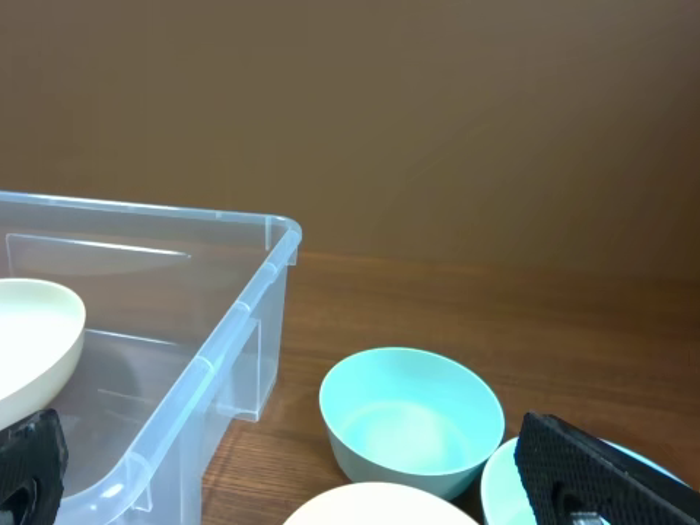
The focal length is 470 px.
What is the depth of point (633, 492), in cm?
6.5
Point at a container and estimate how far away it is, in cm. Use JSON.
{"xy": [177, 270], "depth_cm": 40.7}
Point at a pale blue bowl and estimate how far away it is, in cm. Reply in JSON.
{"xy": [410, 407], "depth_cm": 36.3}
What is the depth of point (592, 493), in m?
0.074
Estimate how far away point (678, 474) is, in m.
0.319
